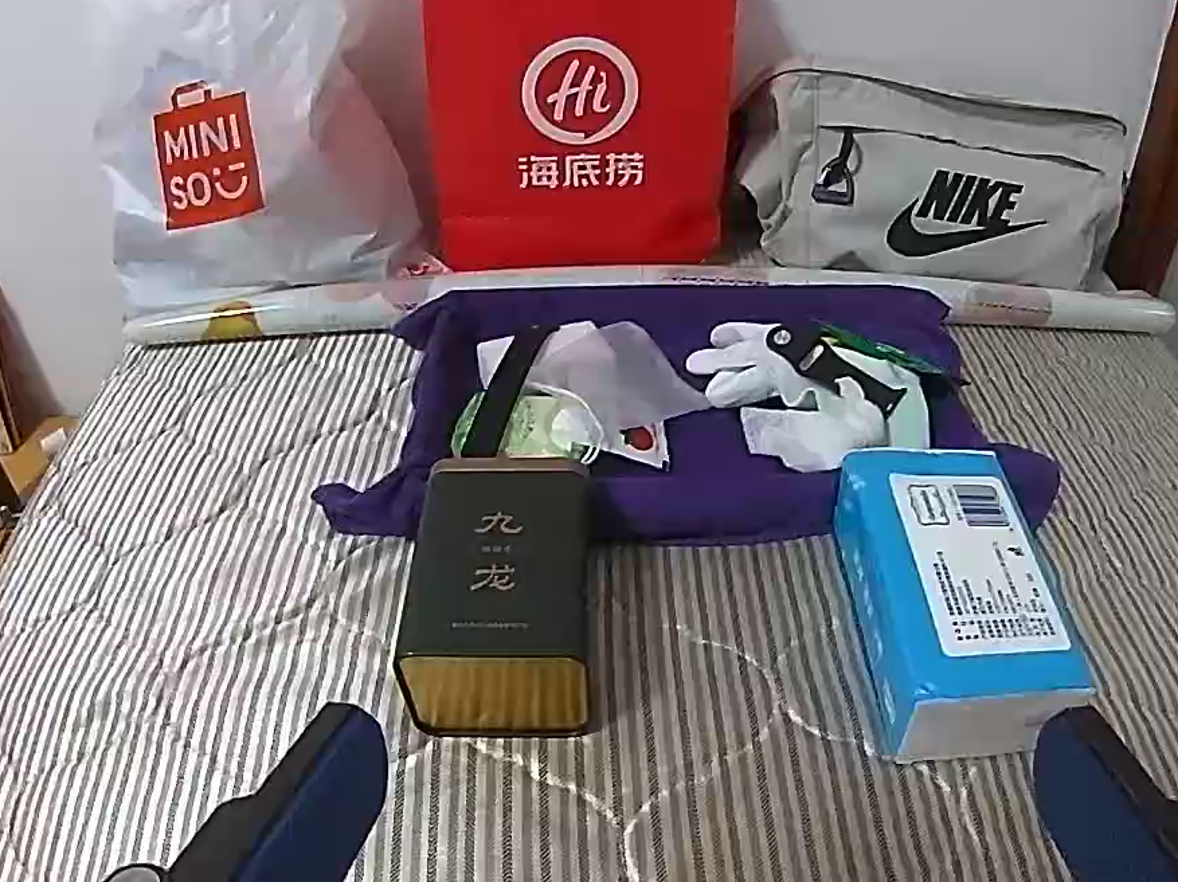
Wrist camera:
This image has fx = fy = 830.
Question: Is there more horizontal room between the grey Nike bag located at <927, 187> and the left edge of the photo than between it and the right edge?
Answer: yes

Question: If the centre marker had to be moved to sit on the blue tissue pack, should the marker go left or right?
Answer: right

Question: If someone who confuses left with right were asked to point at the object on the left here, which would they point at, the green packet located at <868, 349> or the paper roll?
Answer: the paper roll

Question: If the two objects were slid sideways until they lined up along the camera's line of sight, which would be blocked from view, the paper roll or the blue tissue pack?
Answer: the paper roll

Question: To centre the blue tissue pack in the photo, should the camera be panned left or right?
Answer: right

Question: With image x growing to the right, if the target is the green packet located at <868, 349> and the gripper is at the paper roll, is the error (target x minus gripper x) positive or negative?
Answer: negative

